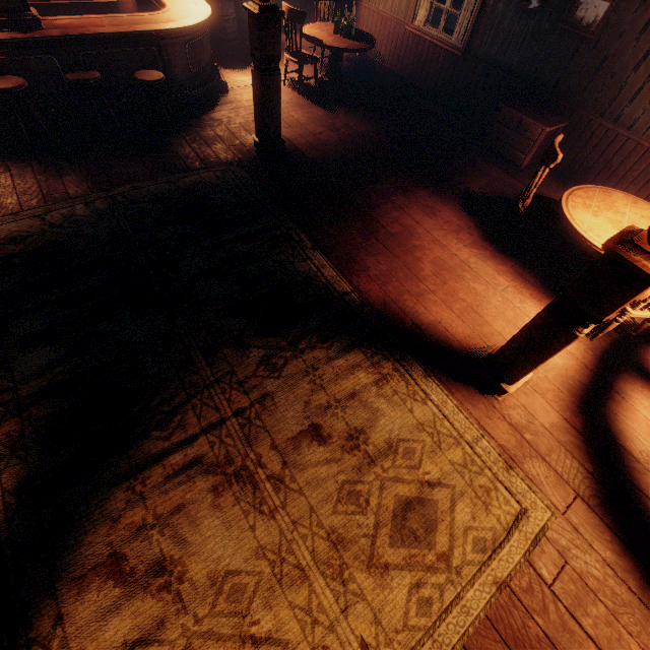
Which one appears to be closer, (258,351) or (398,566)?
(398,566)

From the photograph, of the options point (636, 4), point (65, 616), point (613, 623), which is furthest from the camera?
point (636, 4)

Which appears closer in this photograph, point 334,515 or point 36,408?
point 334,515

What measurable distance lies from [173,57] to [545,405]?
23.4ft

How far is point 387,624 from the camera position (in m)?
2.06

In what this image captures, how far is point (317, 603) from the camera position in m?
2.07

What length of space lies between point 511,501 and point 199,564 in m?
2.33

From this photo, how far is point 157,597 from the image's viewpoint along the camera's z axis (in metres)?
2.01

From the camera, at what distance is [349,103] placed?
6.38 m

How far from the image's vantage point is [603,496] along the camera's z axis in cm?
268

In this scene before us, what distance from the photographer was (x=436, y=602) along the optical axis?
215 cm

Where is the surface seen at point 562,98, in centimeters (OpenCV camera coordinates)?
(389, -372, 532)

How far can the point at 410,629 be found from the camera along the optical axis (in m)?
2.06

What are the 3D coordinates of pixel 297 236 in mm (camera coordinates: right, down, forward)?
(-344, -1093, 3998)

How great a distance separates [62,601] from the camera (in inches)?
76.5

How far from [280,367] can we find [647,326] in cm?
426

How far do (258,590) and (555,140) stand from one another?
4.98 meters

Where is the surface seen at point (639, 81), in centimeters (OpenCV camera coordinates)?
(441, -341, 456)

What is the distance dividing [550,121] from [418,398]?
5301 mm

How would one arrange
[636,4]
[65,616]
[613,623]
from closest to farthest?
[65,616] < [613,623] < [636,4]

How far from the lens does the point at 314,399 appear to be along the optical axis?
2.83 metres

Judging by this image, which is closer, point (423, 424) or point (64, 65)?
point (423, 424)

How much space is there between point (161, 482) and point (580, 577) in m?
3.09
